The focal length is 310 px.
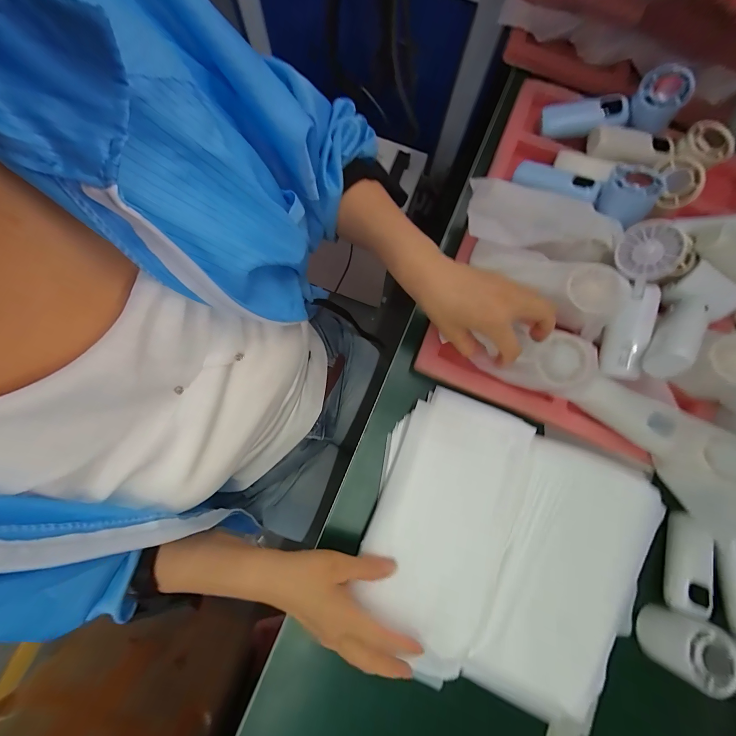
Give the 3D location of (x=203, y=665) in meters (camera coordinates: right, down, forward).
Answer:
(-0.387, 0.699, 0.738)

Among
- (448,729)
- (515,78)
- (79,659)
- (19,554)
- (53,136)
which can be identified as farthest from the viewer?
(79,659)

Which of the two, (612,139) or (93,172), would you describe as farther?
(612,139)

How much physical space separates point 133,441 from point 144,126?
0.603ft

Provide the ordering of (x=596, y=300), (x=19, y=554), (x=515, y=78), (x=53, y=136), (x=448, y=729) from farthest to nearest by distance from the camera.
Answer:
(x=515, y=78)
(x=448, y=729)
(x=596, y=300)
(x=19, y=554)
(x=53, y=136)

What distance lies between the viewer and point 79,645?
2.279 ft

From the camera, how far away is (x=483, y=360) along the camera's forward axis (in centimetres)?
35.2

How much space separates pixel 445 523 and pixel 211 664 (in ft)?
2.669

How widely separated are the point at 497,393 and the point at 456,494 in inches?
4.86

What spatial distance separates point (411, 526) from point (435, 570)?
1.82 inches

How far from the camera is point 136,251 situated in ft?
0.525

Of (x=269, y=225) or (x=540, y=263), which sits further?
(x=540, y=263)

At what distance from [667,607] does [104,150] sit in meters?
0.597

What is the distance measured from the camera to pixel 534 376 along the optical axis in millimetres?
333

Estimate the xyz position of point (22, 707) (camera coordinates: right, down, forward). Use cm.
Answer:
(-59.0, 58.1, 53.8)

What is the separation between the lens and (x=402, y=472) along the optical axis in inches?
14.40

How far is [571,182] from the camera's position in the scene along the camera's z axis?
0.376 metres

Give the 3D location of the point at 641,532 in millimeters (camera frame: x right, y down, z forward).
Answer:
(290, 174, 334)

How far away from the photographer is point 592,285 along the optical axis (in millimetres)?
333

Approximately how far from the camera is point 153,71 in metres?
0.149

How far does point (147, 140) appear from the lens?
15.7 centimetres

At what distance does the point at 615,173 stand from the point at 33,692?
124.5 centimetres
